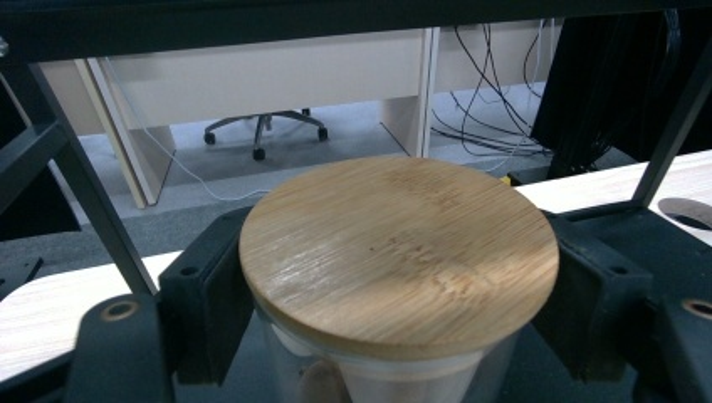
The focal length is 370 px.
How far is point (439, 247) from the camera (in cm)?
6.4
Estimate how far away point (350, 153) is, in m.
1.825
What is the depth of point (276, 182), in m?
1.619
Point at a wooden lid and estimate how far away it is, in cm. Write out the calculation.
Position in the image: (398, 251)
Opposite edges: (240, 259), (556, 259)
Apparent size = 556 - 240 = 316 px
Physical size ≈ 5.4 cm
Distance from the camera = focal length * physical size / apparent size = 370 * 5.4 / 316 = 6.3 cm
